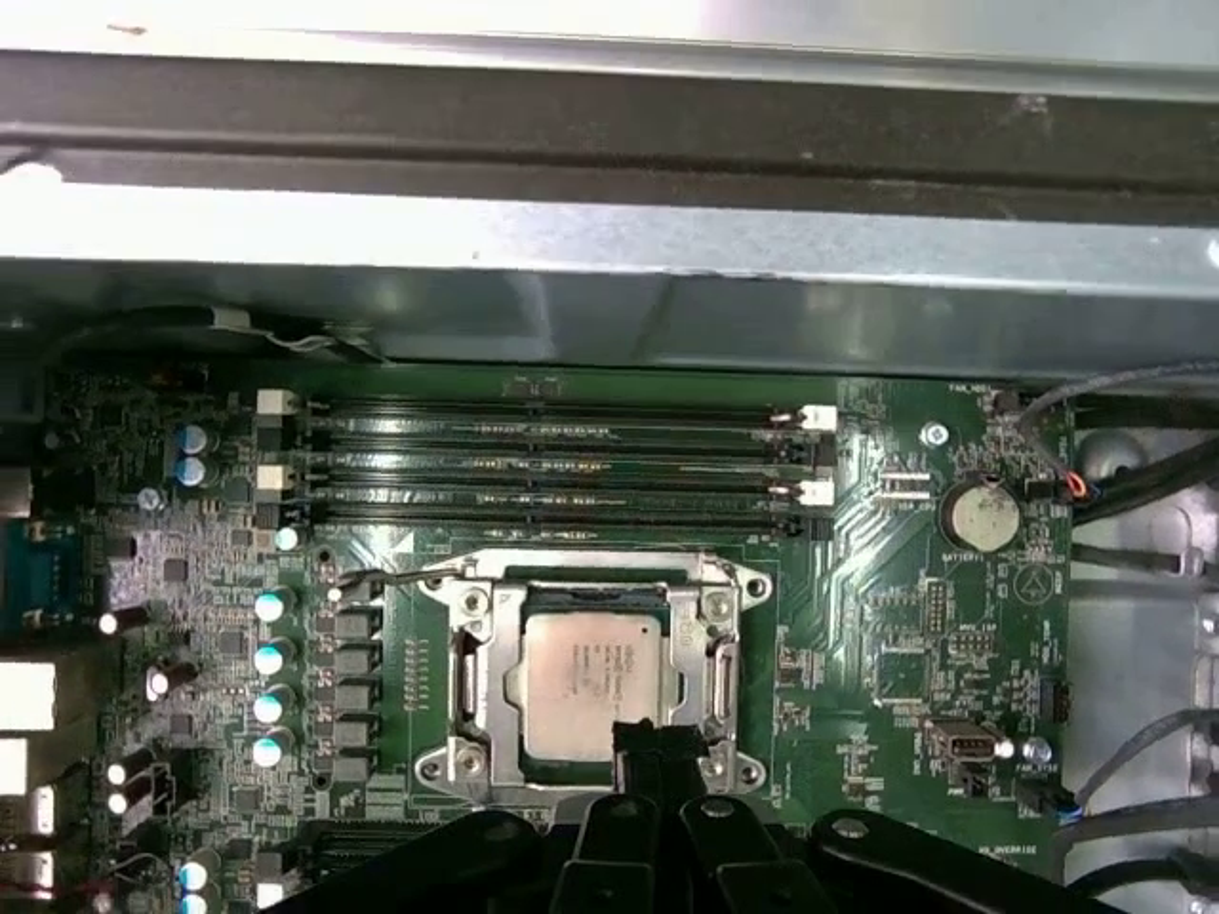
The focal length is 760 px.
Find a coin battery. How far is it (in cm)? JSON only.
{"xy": [978, 515], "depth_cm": 21.9}
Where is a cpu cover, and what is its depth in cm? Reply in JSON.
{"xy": [490, 657], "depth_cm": 21.2}
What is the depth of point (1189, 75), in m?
0.24
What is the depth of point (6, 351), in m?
0.16
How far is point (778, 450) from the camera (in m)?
0.22
